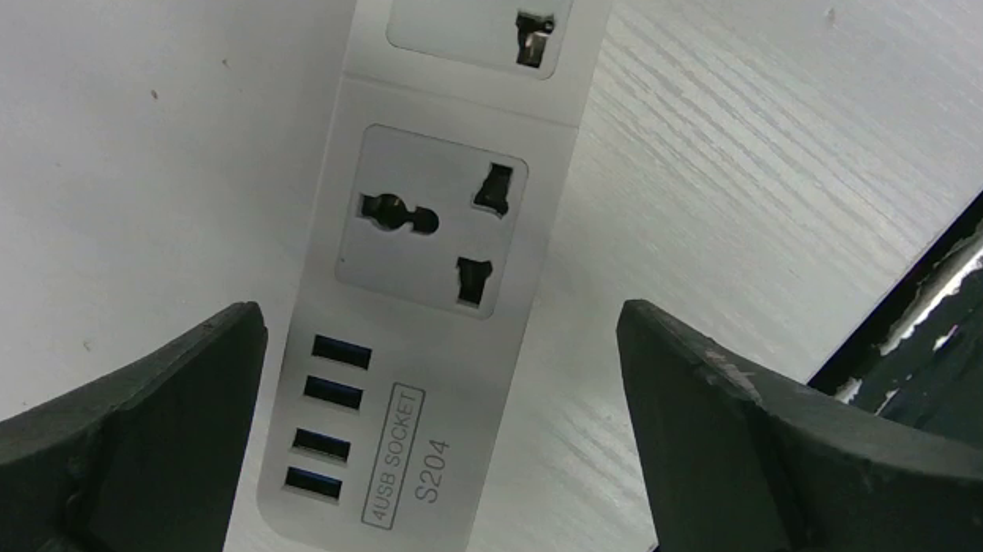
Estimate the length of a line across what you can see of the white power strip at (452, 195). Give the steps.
Real size ~ 4.7 cm
Opposite edges: (323, 166), (553, 219)
Size in the image = sqrt((553 - 323)**2 + (219 - 166)**2) = 236 px
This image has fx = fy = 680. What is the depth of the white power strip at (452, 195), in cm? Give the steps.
Depth = focal length * real size / size in the image = 680 * 4.7 / 236 = 13.5 cm
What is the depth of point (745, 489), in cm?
8.7
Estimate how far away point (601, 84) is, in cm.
16.0
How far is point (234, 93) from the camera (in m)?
0.170
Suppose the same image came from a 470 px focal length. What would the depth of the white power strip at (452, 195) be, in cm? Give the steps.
Depth = focal length * real size / size in the image = 470 * 4.7 / 236 = 9.4 cm
